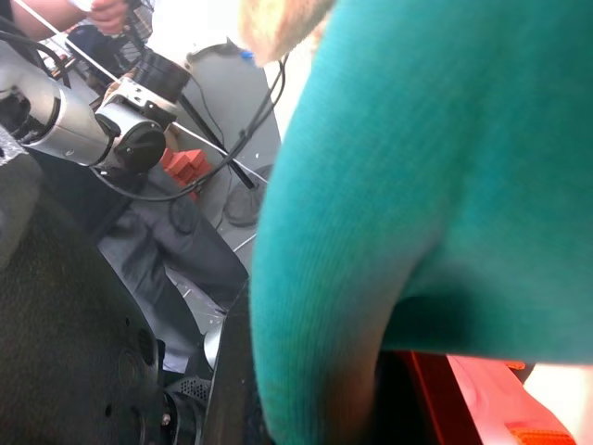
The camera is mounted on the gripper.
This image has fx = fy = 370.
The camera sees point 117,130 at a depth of 0.369 meters.
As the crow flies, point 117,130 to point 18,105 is 0.091 meters.
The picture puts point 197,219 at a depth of 0.753 meters.
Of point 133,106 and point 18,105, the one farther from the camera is point 133,106.
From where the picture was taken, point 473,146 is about 0.050 meters away.
